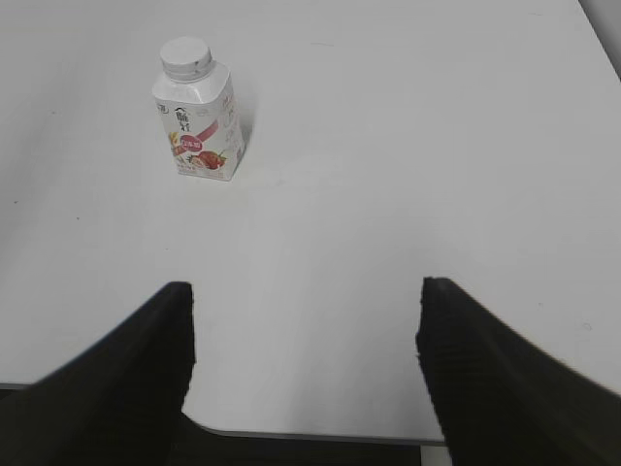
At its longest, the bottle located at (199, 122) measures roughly 13.1 centimeters.
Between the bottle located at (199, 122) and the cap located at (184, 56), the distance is 5.4 centimeters.
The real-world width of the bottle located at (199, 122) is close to 6.4 centimeters.
